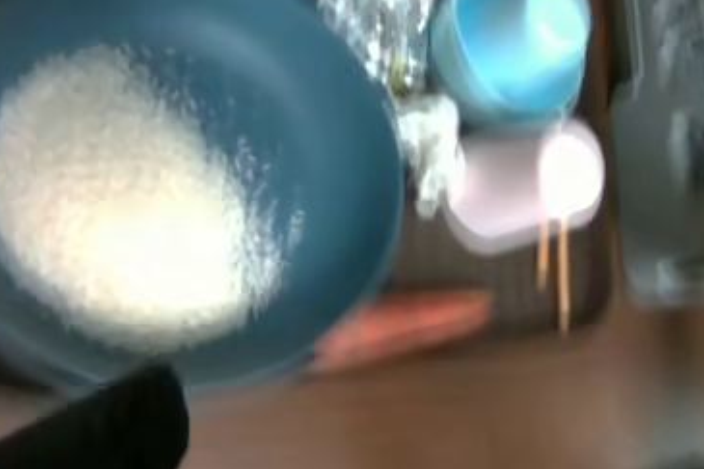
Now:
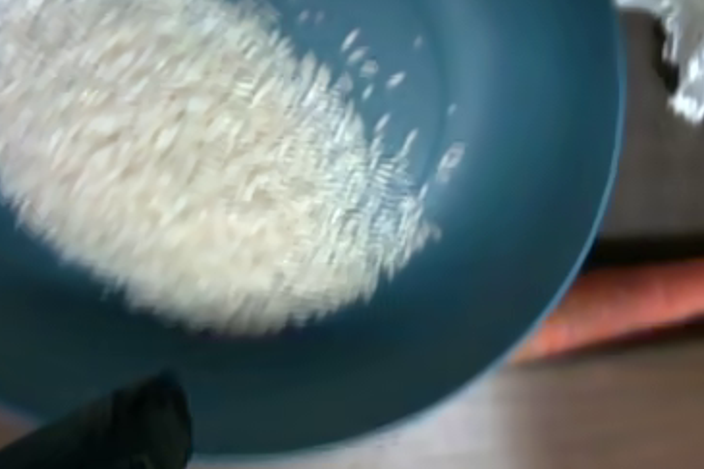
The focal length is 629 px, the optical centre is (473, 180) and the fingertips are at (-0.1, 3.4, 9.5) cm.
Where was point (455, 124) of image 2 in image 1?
[299, 198]
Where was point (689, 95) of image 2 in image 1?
[424, 202]
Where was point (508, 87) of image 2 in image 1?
[333, 175]
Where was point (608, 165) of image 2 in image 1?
[391, 233]
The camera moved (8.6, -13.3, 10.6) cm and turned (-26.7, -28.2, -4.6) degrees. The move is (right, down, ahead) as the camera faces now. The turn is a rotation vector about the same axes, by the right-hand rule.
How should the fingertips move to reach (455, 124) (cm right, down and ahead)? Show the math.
Match in image 1: (299, 198)
Lens distortion: small
With the camera's turn undone = (299, 198) rotated by (26.7, 28.2, 4.6) degrees = (632, -121)
Shift in y = -121 - 124 = -245 px
Pixels from centre = -121 - 180 = -301 px
Depth = (focal length * move down - pixels from centre * move ahead) / shift = (629 * (-13.3) - (-301) * 10.6) / (-245) = (-8365.7 - (-3190.6)) / (-245) = -5175.1 / (-245) = 21.1 cm
Right of the camera = (x - centre x) * depth / focal length = (455 - 473) * 21.1 / 629 = -0.6 cm
Down from the camera = (y - centre y) * depth / focal length = (124 - 180) * 21.1 / 629 = -1.9 cm
Offset = (right, down, depth) - fingertips = (-0.6, -1.9, 21.1) - (-0.1, 3.4, 9.5) = (-0.5, -5.3, 11.6) cm
If I closed now, would that point be between the fingertips? no
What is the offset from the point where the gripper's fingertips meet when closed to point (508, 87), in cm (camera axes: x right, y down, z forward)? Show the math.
Match in image 1: (333, 175)
Lens distortion: small
With the camera's turn undone = (333, 175) rotated by (26.7, 28.2, 4.6) degrees = (672, -151)
Shift in y = -151 - 87 = -238 px
Pixels from centre = -151 - 180 = -331 px
Depth = (focal length * move down - pixels from centre * move ahead) / shift = (629 * (-13.3) - (-331) * 10.6) / (-238) = (-8365.7 - (-3508.6)) / (-238) = -4857.1 / (-238) = 20.4 cm
Right of the camera = (x - centre x) * depth / focal length = (508 - 473) * 20.4 / 629 = 1.1 cm
Down from the camera = (y - centre y) * depth / focal length = (87 - 180) * 20.4 / 629 = -3.0 cm
Offset = (right, down, depth) - fingertips = (1.1, -3.0, 20.4) - (-0.1, 3.4, 9.5) = (1.2, -6.4, 10.9) cm
If I closed now, would that point be between the fingertips? no
